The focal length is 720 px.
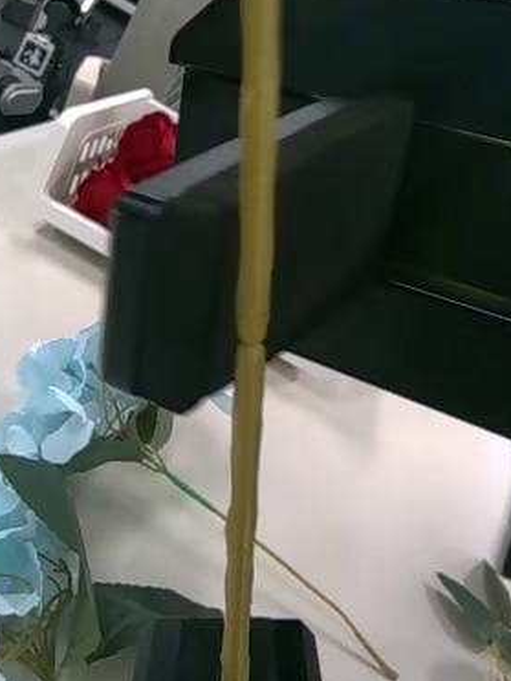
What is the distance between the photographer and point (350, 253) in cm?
10.7

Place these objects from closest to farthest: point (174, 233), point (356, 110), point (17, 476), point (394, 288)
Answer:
point (174, 233) → point (356, 110) → point (394, 288) → point (17, 476)

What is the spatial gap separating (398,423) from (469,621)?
0.784ft

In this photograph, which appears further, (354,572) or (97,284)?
(97,284)

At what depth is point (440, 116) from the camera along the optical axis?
106 mm

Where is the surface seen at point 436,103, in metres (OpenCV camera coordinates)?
(0.027, -0.036, 0.106)

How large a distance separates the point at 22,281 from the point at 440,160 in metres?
0.570

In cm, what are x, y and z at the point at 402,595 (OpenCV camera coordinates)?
(10.8, 18.8, 55.0)

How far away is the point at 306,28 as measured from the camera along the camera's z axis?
0.358ft

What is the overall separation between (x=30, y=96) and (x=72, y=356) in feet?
6.889

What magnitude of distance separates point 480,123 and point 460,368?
41 millimetres

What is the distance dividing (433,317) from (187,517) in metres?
0.407

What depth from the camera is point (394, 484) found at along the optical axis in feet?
2.186

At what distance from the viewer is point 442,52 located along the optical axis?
0.103 metres

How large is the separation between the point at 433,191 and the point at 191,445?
47.0 centimetres

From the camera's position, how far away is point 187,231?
7.3 centimetres

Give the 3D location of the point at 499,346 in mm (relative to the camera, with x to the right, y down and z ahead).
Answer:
(39, 1, 118)

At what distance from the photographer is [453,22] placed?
0.101 metres

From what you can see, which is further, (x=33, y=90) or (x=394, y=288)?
(x=33, y=90)

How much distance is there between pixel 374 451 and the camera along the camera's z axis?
2.287ft

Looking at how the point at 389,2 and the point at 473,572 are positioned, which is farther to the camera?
the point at 473,572

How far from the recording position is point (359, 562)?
55.6cm

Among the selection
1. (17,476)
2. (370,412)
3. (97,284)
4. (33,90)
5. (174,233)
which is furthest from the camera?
(33,90)
